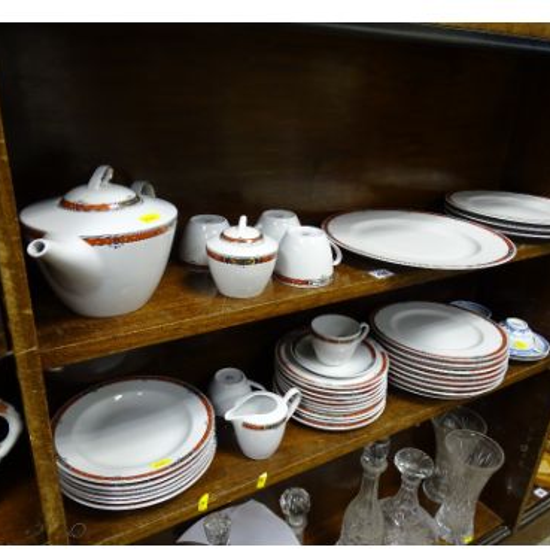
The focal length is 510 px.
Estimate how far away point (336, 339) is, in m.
0.974
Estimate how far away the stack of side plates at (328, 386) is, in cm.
96.2
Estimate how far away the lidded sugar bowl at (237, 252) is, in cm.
71.2
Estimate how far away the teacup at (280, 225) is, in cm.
85.0
